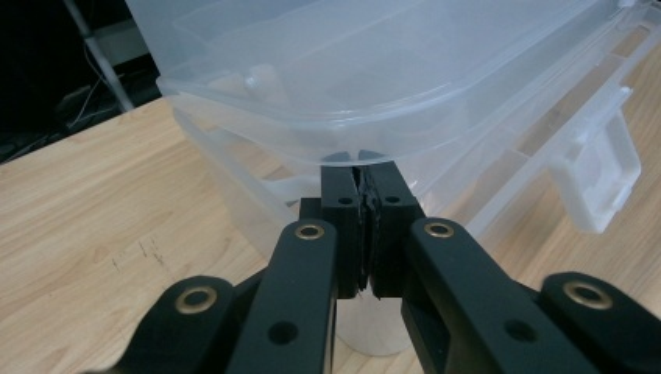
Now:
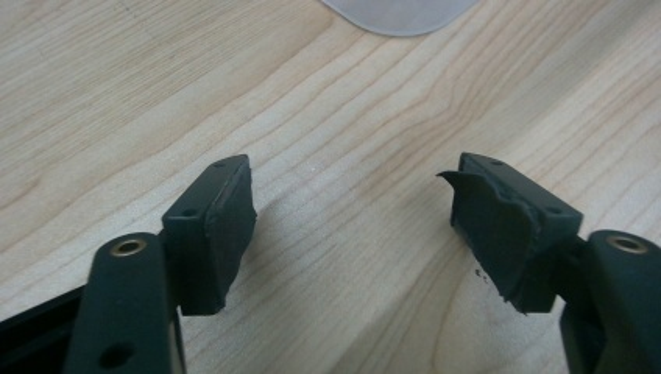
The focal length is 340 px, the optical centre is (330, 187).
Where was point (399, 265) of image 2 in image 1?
out of view
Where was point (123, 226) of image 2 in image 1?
out of view
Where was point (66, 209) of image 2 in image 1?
out of view
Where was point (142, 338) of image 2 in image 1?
on the gripper
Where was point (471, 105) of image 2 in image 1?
out of view
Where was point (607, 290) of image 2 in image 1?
on the gripper
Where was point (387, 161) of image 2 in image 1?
out of view
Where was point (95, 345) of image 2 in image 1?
on the gripper
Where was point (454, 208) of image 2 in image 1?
out of view
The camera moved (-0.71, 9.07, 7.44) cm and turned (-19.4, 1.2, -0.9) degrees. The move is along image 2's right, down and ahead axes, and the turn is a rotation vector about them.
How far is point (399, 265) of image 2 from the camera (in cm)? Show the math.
Match in image 1: out of view, so can't triangulate
Depth ≈ 10.6 cm
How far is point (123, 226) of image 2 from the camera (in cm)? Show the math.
Match in image 1: out of view, so can't triangulate
Depth ≈ 11.5 cm
